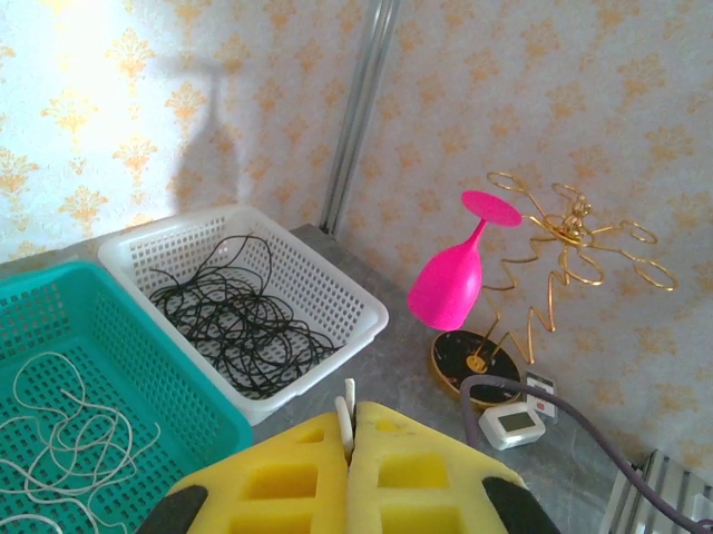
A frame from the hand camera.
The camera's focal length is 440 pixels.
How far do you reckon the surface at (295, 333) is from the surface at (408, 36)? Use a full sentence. The Euclidean distance from the surface at (295, 333) to the surface at (408, 36) measures 0.529 m.
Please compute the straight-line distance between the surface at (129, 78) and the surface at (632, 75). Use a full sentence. In the real scene, the surface at (129, 78) and the surface at (632, 75) are separated by 0.628 m, point to point.
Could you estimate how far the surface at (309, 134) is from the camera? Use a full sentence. The image puts the surface at (309, 134) at a depth of 0.801 m.
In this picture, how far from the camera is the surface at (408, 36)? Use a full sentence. The z-distance from the camera to the surface at (408, 36) is 0.735 m.
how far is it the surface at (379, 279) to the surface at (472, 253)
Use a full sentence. The segment joining the surface at (379, 279) and the surface at (472, 253) has a length of 0.343 m.
